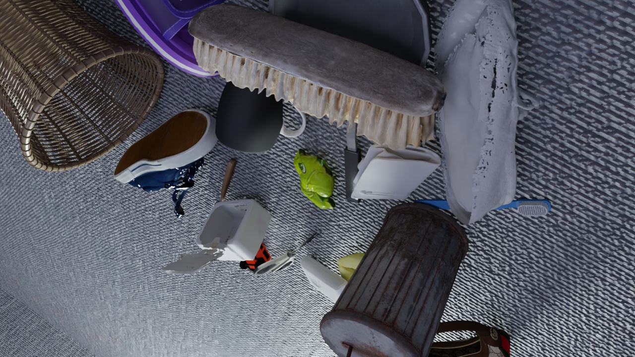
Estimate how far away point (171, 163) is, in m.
0.708
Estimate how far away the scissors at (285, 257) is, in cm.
79.2
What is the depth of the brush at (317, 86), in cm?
45.3
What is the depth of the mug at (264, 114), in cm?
59.8
